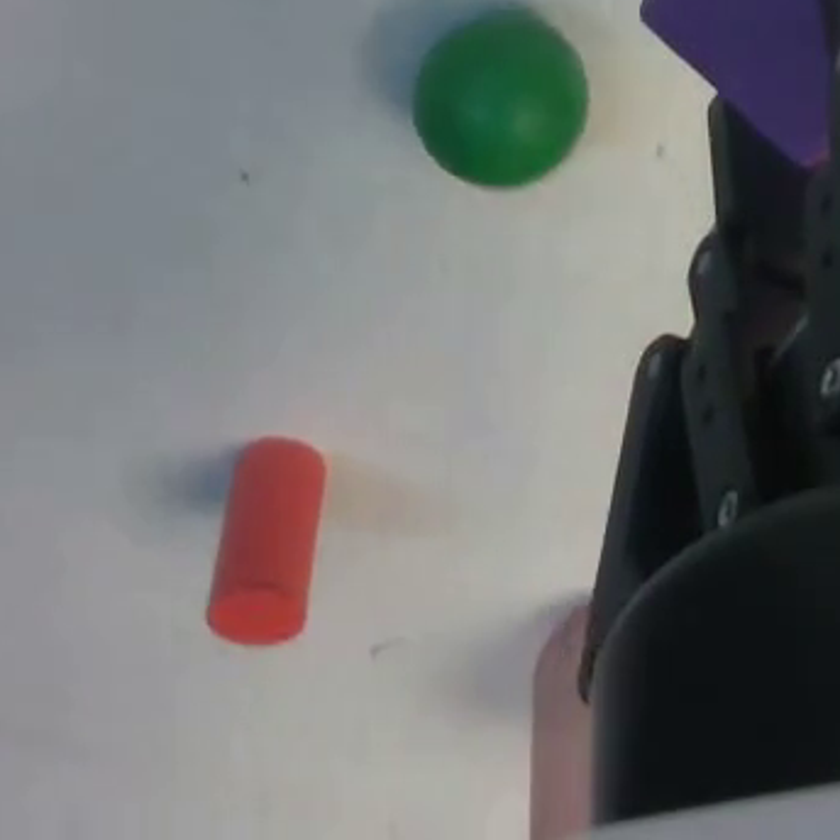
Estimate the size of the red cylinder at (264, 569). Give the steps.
Physical span ≈ 6.5 cm
Opposite edges: (251, 643), (287, 441)
Span in pixels = √((287 − 251)² + (643 − 441)²) = 205 px
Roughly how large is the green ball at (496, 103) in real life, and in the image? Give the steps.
Physical span ≈ 4.2 cm
Opposite edges: (422, 141), (580, 62)
Span in pixels = √((580 − 422)² + (141 − 62)²) = 177 px
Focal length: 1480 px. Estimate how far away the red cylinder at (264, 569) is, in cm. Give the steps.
Depth = focal length × physical span ÷ span in pixels = 1480 × 6.5 ÷ 205 = 46.9 cm
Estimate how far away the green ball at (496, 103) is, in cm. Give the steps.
Depth = focal length × physical span ÷ span in pixels = 1480 × 4.2 ÷ 177 = 35.1 cm
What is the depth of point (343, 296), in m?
0.437
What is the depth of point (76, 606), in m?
0.530
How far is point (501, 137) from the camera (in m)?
0.351
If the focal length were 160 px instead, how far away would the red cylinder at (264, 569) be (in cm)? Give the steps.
Depth = focal length × physical span ÷ span in pixels = 160 × 6.5 ÷ 205 = 5.1 cm
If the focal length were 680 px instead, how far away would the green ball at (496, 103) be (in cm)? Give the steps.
Depth = focal length × physical span ÷ span in pixels = 680 × 4.2 ÷ 177 = 16.1 cm
